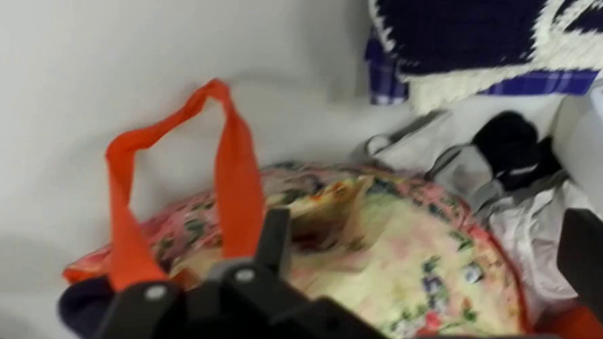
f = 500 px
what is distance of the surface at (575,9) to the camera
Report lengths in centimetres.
approximately 38 centimetres
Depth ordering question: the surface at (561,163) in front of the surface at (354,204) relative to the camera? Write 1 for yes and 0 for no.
0
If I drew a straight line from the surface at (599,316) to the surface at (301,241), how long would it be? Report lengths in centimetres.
approximately 31 centimetres
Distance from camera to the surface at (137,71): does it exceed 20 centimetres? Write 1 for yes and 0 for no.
1
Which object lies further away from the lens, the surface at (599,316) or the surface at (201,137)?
the surface at (201,137)
